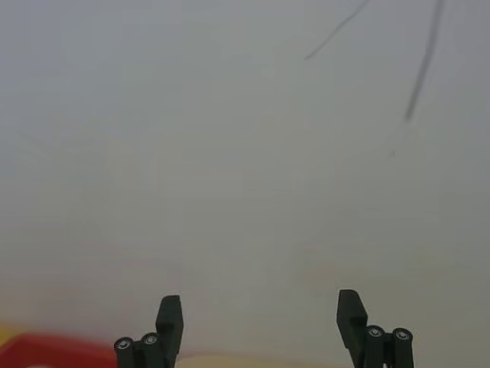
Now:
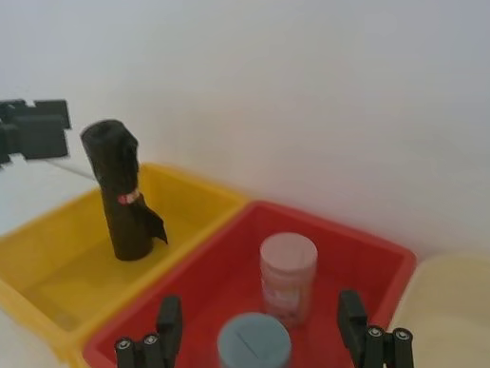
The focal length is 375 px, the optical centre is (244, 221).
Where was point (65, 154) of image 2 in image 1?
out of view
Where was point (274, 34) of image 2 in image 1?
[9, 177]
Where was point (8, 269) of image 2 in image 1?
out of view
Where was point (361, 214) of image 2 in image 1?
[122, 327]
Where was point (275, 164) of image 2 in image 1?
[39, 291]
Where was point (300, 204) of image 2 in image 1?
[69, 326]
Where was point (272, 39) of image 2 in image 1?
[7, 181]
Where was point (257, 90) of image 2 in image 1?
[6, 225]
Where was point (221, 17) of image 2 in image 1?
out of view
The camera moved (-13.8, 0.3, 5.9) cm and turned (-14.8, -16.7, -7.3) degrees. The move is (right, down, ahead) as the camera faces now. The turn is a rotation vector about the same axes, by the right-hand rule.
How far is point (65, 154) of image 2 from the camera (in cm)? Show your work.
Same point in image 1: out of view, so can't triangulate
Estimated depth ~ 17.4 cm
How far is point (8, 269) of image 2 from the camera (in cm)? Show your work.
Same point in image 1: out of view, so can't triangulate
Estimated depth ~ 38.8 cm
